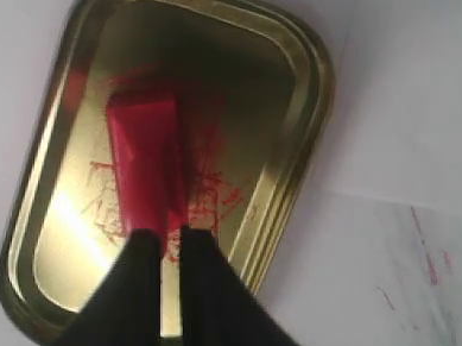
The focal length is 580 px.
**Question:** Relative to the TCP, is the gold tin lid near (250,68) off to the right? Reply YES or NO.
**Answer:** YES

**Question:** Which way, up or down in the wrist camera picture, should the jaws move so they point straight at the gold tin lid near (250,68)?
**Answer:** Up

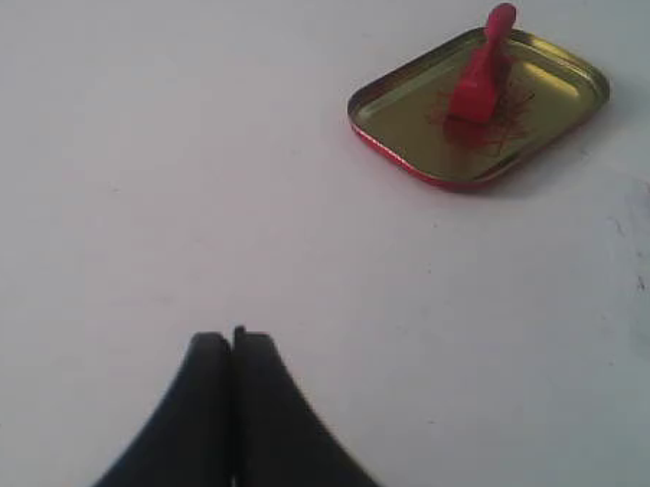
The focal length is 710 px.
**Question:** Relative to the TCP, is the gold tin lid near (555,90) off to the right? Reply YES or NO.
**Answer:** YES

